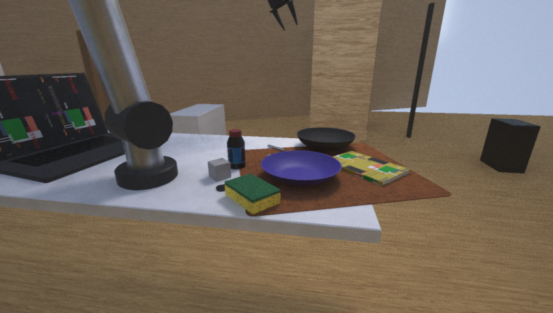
Question: Along the viewing direction, how far away is the sponge near column 252, row 193?
Answer: It's about 0.471 m away.

Question: Can you estimate how far the spot at column 449, row 277 is from the bowl near column 325, row 137?
Answer: Looks like 0.859 m.

Question: Need depth of the bowl near column 325, row 137 from the camera.
Answer: 0.879 m, roughly.

Question: If you stretched a string from the sponge near column 252, row 193 straight to the spot at column 89, row 117, how long would it be?
Answer: It's about 0.761 m.

Question: depth from camera for the bottle near column 236, row 149
Answer: Roughly 0.636 m from the viewpoint.

Question: How far is the spot at column 144, row 159 from where the picture was taken?
Answer: The depth is 0.556 m.

Question: Which is nearer in depth, the spot at column 449, row 277 or the spot at column 446, row 179?
Answer: The spot at column 449, row 277 sits closer.

Question: How far do you reckon the bottle near column 236, row 149 is from the cube near column 219, row 169?
Answer: Roughly 0.074 m in a straight line.

